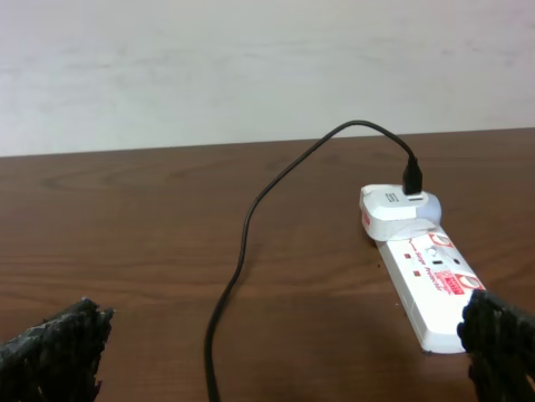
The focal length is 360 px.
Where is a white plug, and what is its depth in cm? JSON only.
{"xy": [434, 278], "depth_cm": 28.7}
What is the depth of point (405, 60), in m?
0.554
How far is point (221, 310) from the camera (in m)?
0.308
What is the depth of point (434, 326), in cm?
25.4
